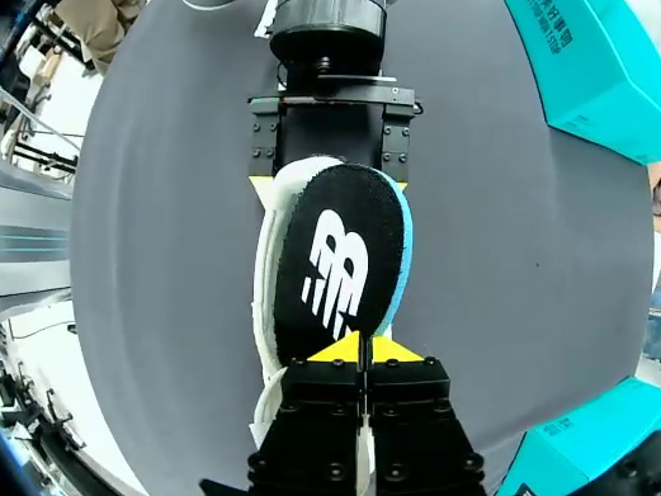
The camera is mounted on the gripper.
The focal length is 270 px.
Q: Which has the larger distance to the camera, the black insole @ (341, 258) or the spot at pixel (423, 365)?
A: The black insole @ (341, 258).
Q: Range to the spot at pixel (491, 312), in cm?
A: 22.5 centimeters.
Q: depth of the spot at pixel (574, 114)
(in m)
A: 0.171 meters.
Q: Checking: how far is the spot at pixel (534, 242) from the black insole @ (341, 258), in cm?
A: 23.0 centimeters.
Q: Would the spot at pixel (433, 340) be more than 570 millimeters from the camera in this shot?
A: No.
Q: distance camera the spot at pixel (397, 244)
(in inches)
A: 4.2 inches.
